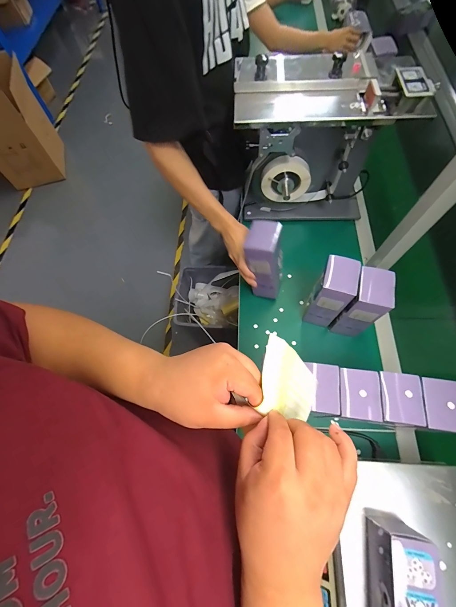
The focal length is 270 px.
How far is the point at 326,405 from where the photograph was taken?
0.452 m

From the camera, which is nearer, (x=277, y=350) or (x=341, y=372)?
(x=277, y=350)

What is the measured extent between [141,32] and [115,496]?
0.631 m

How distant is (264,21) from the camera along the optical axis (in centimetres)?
109.2

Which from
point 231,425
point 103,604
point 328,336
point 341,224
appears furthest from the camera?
point 341,224

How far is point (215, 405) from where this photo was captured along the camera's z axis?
26.7 centimetres

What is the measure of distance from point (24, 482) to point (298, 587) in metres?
0.210

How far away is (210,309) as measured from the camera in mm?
1146

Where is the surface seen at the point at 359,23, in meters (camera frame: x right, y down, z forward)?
(0.561, -1.193, 1.149)

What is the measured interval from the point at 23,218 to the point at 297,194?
1974 millimetres

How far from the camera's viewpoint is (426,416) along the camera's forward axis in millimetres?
431

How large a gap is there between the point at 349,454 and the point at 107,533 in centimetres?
20.2

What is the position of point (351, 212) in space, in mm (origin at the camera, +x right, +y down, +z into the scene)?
(370, -272, 809)

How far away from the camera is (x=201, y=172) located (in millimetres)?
726

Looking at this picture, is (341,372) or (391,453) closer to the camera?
(341,372)

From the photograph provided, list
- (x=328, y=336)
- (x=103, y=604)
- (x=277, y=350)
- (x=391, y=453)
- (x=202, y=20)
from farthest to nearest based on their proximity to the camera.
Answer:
(x=328, y=336) > (x=391, y=453) > (x=202, y=20) > (x=277, y=350) > (x=103, y=604)

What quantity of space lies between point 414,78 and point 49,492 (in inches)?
32.30

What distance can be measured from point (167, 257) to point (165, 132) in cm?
146.4

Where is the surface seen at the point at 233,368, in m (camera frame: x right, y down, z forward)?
(0.005, 0.064, 0.264)

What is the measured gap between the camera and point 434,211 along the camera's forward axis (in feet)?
1.683

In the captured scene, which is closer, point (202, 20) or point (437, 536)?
point (437, 536)

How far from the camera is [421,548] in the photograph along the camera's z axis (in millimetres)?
375

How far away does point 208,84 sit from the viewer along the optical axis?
23.42 inches
